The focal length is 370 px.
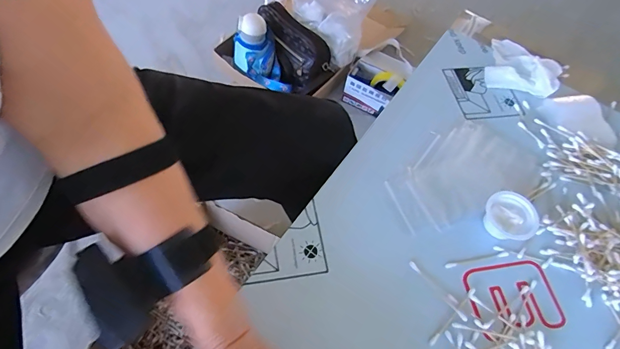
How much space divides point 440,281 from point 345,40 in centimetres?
77.2

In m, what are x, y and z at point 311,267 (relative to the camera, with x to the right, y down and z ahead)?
(0.002, 0.094, 0.372)

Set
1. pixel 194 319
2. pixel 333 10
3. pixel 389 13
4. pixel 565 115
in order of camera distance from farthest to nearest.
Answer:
pixel 389 13 > pixel 333 10 > pixel 565 115 > pixel 194 319

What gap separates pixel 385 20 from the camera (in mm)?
1240

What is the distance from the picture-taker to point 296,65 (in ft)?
3.29

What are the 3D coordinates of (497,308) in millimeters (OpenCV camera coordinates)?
(187, 133, 365)

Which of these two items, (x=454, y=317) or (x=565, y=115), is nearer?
(x=454, y=317)

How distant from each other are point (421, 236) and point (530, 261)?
4.68 inches

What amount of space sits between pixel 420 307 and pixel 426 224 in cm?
8.9

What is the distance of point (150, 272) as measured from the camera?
0.26 metres

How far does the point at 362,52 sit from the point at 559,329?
0.89 m

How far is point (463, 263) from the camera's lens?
0.39 m

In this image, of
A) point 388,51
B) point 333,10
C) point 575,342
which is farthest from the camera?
point 388,51

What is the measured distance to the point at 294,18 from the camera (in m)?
1.00

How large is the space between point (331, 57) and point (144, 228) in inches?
33.75

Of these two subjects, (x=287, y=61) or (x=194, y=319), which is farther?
(x=287, y=61)

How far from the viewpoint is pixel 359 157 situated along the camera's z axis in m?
0.43

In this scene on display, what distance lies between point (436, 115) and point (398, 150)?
83mm

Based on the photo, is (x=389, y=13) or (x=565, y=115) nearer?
(x=565, y=115)

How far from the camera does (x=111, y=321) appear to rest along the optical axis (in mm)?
241

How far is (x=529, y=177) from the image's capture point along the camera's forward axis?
0.44 m

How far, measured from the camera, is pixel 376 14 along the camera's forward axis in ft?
4.12

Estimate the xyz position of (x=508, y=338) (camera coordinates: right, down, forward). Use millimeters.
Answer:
(186, 153, 344)
